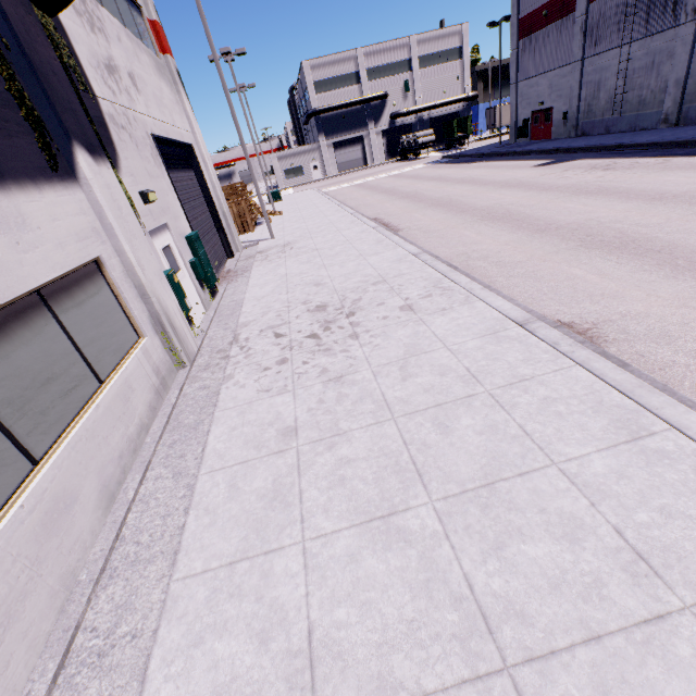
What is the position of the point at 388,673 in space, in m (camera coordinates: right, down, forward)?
(0.27, 2.15, 2.30)

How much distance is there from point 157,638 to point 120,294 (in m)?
4.95

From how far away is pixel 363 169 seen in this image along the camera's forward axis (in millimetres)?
54781

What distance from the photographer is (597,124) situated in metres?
25.6

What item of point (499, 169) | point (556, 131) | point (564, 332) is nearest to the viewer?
point (564, 332)

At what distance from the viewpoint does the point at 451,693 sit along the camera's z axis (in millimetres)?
2158

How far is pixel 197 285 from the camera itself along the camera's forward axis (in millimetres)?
9625

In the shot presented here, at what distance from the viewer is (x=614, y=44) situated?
22.9 m

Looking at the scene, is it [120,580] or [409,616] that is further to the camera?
[120,580]

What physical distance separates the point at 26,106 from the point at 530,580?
774 cm

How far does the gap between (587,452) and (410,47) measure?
6547 cm

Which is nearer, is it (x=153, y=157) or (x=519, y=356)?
(x=519, y=356)

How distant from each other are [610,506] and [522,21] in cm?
4174

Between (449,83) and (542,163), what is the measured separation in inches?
1737

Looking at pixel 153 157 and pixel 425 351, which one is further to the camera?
pixel 153 157

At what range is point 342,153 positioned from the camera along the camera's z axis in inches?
2196

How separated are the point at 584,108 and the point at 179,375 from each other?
1350 inches

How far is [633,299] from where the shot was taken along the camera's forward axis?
6035 millimetres

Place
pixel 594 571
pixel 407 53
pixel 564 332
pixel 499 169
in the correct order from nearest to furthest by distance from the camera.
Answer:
pixel 594 571 → pixel 564 332 → pixel 499 169 → pixel 407 53

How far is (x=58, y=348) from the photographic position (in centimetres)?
423

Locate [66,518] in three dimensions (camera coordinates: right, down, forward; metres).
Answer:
(-2.87, 1.74, 3.56)

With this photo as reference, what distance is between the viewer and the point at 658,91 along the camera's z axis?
69.4 ft

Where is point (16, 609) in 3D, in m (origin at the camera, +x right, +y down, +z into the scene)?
(-2.72, 2.15, 2.86)
